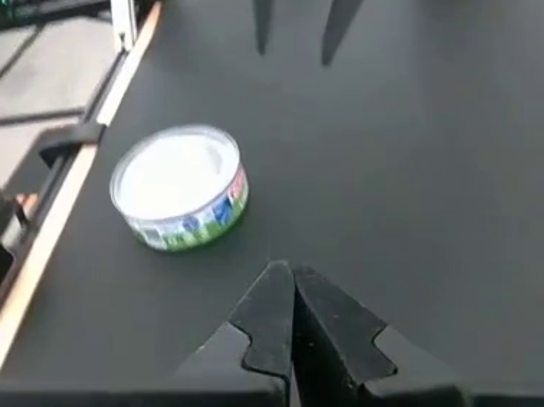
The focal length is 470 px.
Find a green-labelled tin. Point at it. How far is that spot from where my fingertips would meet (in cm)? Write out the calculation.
Where the fingertips would meet: pixel (296, 281), depth ≈ 10.9 cm
Green-labelled tin: pixel (179, 181), depth ≈ 28.8 cm
Forward = object depth − fingertip depth = 28.8 − 10.9 = 17.9 cm
Right of the fingertips ≈ -5.5 cm
Down from the fingertips ≈ -3.1 cm
Straight-line distance = √(forward² + right² + down²) = √(17.9² + (-5.5)² + (-3.1)²) = 19.0 cm
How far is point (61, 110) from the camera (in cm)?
208.3
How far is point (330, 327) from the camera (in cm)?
7.3
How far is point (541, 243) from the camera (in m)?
0.24
